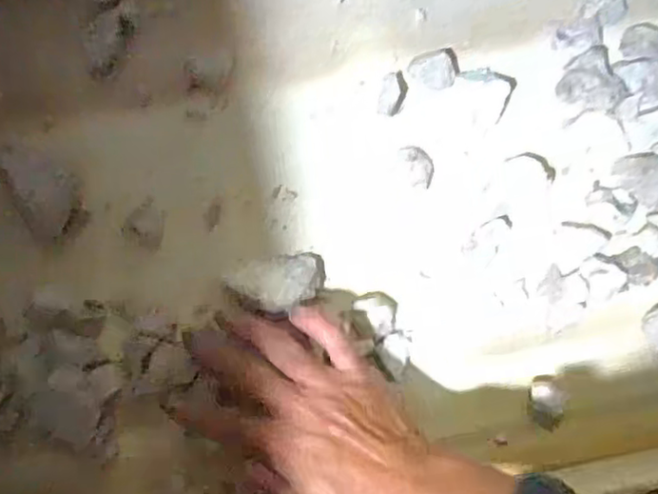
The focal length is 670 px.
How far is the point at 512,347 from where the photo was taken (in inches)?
18.05

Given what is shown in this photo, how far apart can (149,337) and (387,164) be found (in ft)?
0.618

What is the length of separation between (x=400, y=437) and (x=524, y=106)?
0.760 feet

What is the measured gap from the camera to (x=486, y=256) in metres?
0.449

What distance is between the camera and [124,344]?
40.2cm

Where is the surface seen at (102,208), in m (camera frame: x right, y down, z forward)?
(-0.142, -0.024, 0.407)

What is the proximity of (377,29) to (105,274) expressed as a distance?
236 mm

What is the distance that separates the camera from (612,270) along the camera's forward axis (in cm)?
44.8

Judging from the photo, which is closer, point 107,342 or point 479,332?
point 107,342

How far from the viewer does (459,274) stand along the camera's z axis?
1.467 feet

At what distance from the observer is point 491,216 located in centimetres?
44.7

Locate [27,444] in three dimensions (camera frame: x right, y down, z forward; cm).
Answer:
(-18.5, 12.1, 38.9)

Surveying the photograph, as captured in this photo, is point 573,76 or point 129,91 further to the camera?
point 573,76

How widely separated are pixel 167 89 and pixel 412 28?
16.4cm

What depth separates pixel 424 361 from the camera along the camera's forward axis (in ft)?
1.464

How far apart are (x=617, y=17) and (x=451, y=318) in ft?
0.746

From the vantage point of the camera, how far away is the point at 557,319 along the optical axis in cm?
45.1

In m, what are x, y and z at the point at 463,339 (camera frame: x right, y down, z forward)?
(0.089, 0.062, 0.453)

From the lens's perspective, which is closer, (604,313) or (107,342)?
(107,342)

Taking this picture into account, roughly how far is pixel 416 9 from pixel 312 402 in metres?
0.262

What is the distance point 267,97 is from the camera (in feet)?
1.412
